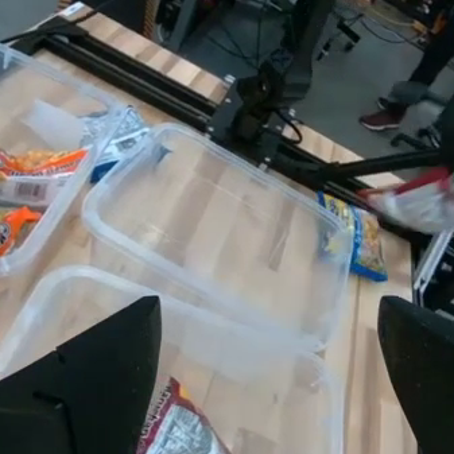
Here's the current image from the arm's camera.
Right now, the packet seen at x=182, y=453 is 31 cm from the gripper tips.
